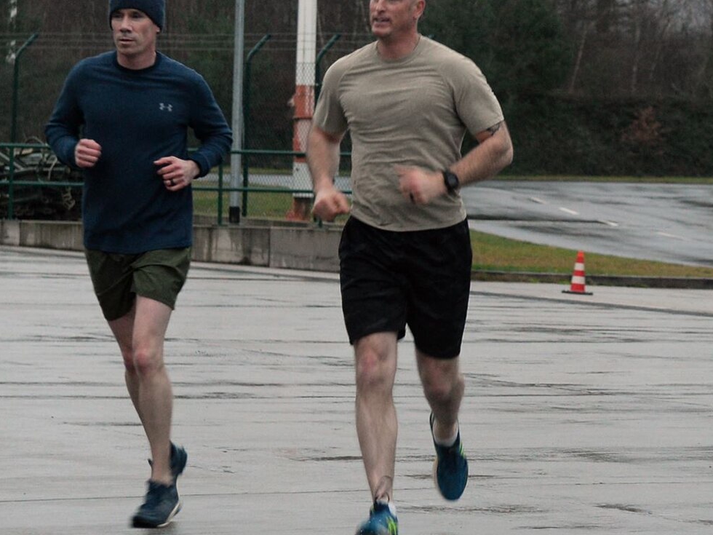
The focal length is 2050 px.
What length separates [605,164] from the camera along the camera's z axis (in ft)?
212

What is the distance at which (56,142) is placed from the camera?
25.8 feet

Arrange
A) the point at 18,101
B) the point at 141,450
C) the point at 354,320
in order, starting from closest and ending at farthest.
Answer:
the point at 354,320
the point at 141,450
the point at 18,101

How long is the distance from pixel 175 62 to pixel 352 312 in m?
1.23

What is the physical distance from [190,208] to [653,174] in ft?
193

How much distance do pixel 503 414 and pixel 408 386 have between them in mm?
1437

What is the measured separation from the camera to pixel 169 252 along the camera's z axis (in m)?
7.65

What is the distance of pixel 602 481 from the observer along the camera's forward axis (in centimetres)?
897

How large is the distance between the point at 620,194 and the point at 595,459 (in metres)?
42.4

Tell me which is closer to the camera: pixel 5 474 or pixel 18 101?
pixel 5 474

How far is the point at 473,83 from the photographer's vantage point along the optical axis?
24.3 feet

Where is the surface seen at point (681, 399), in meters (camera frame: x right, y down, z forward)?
(2.03, 0.82, 12.75)

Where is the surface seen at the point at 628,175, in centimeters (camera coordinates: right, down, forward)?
(874, -296, 6539)

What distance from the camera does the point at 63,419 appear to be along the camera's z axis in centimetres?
1054

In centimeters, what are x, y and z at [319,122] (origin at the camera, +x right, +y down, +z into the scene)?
(-14, -54, 763)

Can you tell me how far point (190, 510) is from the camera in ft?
25.7

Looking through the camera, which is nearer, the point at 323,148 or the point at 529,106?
the point at 323,148

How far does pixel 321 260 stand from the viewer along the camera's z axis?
89.9 feet

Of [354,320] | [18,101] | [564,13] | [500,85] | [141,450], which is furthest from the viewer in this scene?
[564,13]

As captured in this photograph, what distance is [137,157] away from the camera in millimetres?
7641

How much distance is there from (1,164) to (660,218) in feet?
50.5

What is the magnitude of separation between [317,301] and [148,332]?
1315 centimetres

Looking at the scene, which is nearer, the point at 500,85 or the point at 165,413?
the point at 165,413
